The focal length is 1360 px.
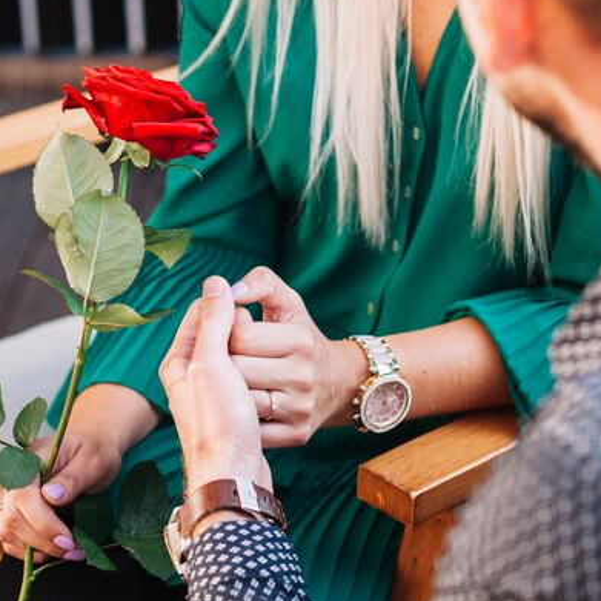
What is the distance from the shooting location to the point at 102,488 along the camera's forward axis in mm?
1293

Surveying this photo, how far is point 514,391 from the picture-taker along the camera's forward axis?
125 cm

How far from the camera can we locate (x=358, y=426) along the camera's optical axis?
1.25m

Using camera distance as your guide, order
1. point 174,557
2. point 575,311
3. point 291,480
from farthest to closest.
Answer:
point 291,480, point 174,557, point 575,311

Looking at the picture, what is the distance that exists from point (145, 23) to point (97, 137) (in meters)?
1.94

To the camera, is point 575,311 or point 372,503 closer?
point 575,311

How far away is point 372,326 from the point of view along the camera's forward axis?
4.66ft

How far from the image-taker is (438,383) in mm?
1254

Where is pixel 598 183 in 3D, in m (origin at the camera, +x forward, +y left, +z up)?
(1.24, -0.27, 0.11)

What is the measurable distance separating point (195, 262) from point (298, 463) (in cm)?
25

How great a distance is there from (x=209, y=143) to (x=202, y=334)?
0.17m

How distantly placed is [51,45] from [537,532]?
320cm

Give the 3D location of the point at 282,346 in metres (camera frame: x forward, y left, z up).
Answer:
(1.17, 0.02, -0.04)

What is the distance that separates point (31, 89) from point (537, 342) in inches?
102

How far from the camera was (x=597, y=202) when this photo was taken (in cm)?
124

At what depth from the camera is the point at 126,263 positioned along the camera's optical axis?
1.03 m

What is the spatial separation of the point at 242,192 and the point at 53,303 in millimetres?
1504

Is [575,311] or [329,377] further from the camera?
[329,377]

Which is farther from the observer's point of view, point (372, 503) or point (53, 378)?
point (53, 378)

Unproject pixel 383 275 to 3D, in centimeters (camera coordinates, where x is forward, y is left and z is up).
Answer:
(141, -9, 3)

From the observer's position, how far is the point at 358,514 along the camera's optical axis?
1.30 meters

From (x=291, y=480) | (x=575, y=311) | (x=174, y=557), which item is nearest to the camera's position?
(x=575, y=311)

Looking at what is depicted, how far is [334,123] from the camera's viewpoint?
1.37m
